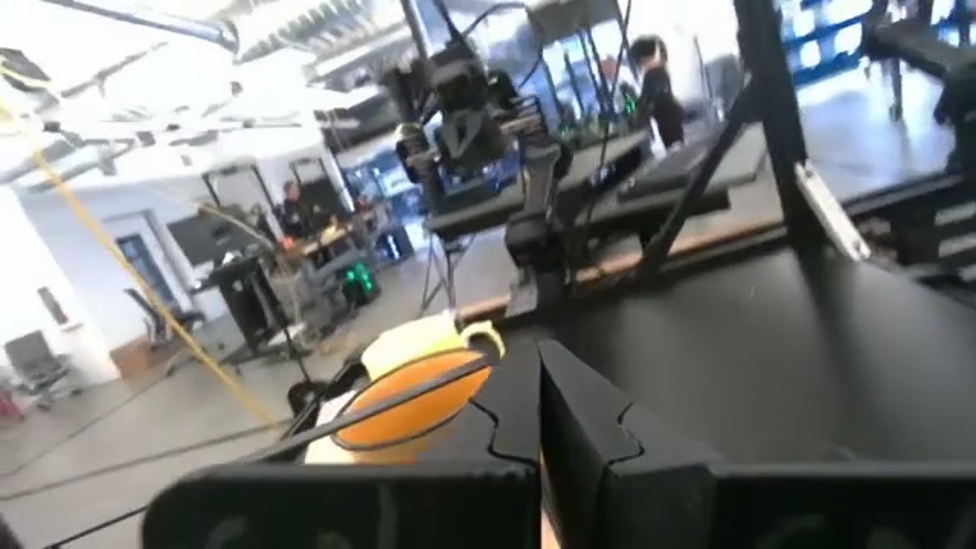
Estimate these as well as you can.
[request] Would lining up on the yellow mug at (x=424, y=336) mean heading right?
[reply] nope
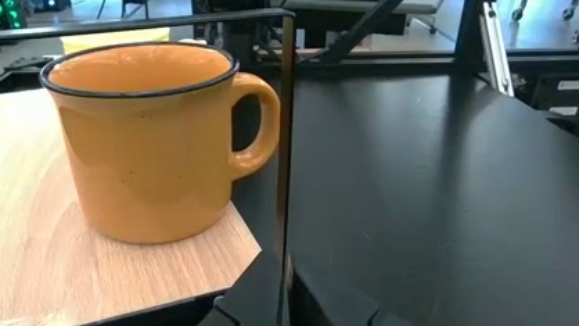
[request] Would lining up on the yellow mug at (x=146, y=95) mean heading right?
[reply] nope
